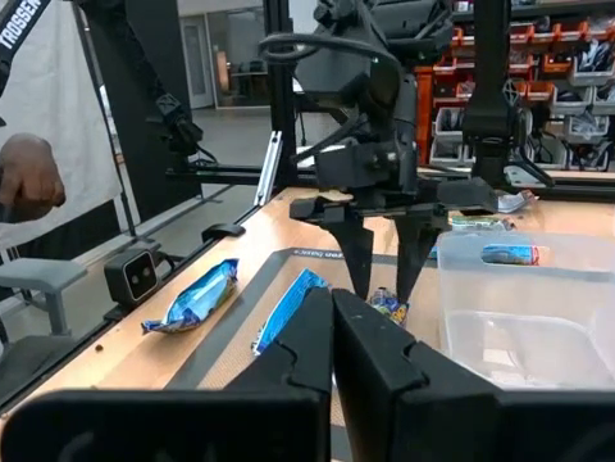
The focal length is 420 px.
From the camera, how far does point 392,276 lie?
0.472 metres

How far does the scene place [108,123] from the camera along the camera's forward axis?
257.9 cm

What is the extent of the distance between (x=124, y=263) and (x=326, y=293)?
0.367 meters

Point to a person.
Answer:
(31, 175)

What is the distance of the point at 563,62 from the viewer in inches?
85.83

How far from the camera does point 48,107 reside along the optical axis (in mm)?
2117

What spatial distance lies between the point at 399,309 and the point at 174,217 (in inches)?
126.08

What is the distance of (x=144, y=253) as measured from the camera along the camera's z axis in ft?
1.430

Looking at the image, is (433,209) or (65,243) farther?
(65,243)

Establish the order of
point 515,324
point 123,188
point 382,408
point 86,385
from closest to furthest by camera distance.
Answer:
point 382,408
point 86,385
point 515,324
point 123,188

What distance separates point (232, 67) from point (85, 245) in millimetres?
2831

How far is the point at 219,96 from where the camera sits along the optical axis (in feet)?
15.542

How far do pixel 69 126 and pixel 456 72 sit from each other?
2.276 m

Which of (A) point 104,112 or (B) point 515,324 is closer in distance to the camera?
(B) point 515,324

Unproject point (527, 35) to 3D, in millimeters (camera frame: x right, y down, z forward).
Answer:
(1140, -1016, 2211)

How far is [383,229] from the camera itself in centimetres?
60.1

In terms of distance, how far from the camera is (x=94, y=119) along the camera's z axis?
2439 millimetres

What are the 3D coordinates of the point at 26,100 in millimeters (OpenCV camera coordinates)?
(-1393, -644, 1993)
